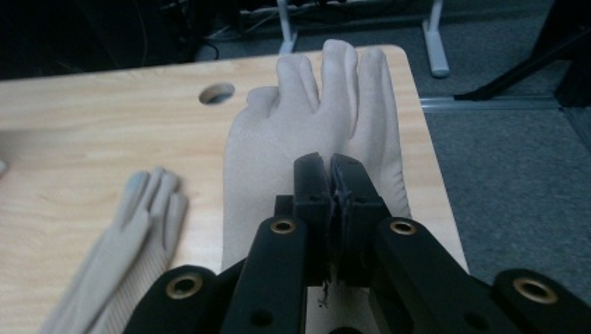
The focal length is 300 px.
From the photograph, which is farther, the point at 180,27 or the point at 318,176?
the point at 180,27

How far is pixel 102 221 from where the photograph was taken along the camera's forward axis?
0.290 metres

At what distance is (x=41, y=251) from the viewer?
0.278 m

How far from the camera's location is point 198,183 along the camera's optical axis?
304mm

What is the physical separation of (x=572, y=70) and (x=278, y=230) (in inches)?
56.66

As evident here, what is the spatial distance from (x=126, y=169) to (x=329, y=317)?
0.325 m

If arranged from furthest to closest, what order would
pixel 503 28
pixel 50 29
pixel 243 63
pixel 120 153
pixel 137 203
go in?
pixel 503 28, pixel 50 29, pixel 243 63, pixel 120 153, pixel 137 203

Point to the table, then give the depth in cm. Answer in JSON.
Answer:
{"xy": [105, 118], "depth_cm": 40.7}

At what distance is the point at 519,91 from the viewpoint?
1198 mm

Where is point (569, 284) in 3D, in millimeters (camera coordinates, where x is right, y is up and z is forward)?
(676, -291, 743)

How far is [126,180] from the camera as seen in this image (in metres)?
0.323

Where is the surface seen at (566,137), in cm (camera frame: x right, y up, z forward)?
(93.1, 10.1, 103.0)

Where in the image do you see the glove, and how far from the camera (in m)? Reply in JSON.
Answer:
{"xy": [307, 139], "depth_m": 0.128}

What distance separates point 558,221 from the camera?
2.775 feet

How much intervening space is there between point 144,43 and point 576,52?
68.00 inches

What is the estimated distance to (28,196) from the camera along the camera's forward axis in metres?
0.329

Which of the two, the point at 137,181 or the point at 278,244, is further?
the point at 137,181

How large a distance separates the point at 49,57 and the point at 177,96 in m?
1.278

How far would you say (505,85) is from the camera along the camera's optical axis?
3.600 ft
